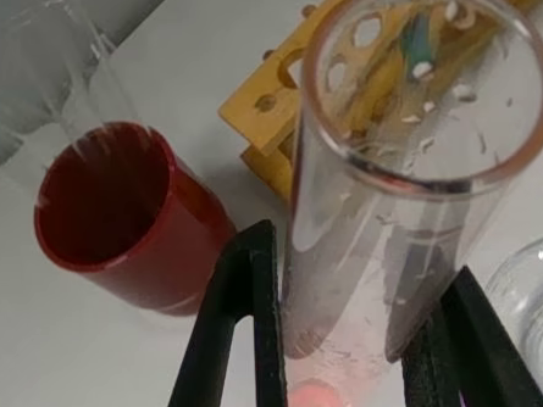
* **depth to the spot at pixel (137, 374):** 17.5 in
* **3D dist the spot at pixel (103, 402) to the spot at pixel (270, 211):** 5.8 in
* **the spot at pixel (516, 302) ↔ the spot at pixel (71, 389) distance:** 10.2 in
